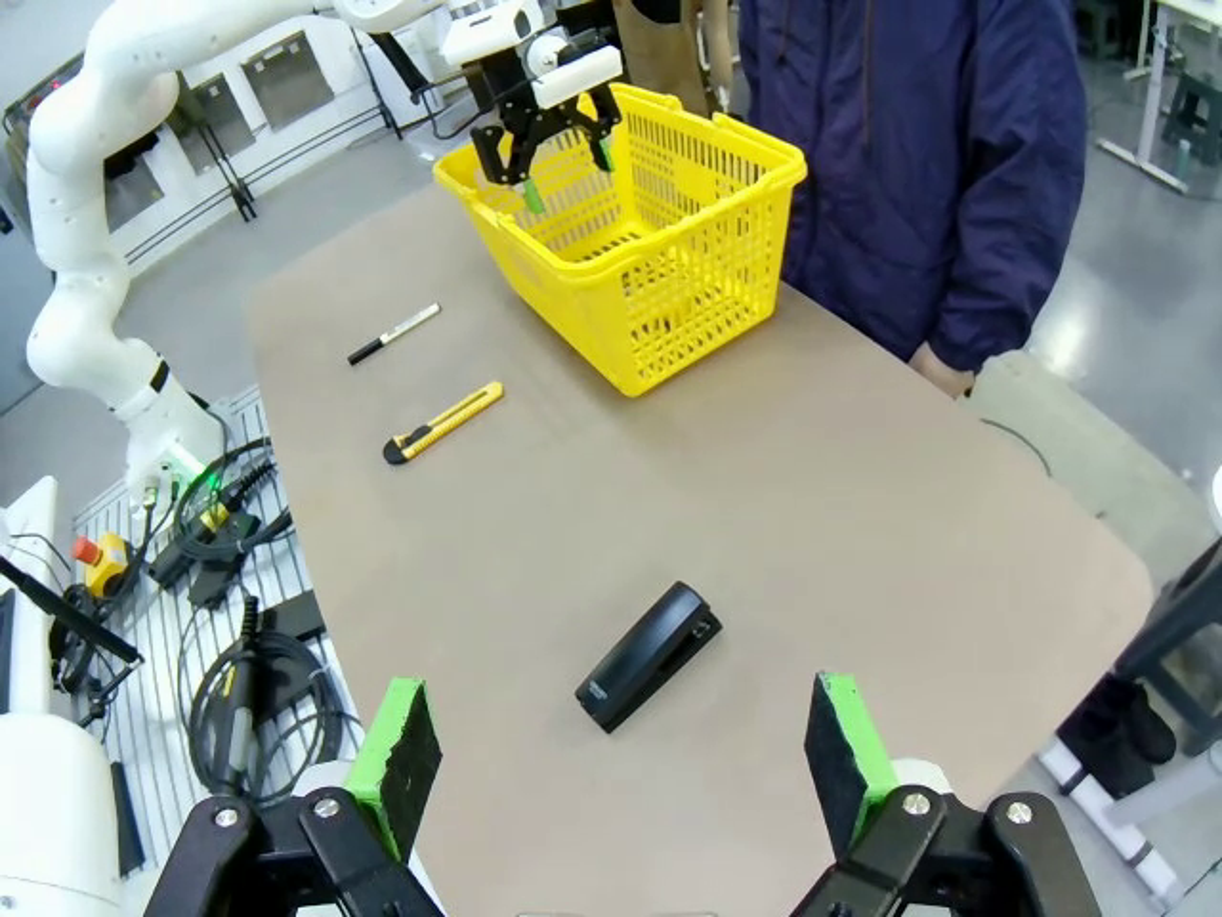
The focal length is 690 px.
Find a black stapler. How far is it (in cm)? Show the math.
Pixel: (673, 631)
Opposite edges: (590, 714), (703, 600)
Span in pixels = √((703 − 590)² + (714 − 600)²) = 161 px
Actual span ≈ 11.3 cm
Distance = focal length × actual span / span in pixels = 690 × 11.3 / 161 = 48.4 cm
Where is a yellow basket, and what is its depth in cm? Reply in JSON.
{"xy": [646, 258], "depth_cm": 53.6}
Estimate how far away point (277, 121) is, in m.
3.448
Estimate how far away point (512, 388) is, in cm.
73.5
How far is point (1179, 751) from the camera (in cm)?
100.0
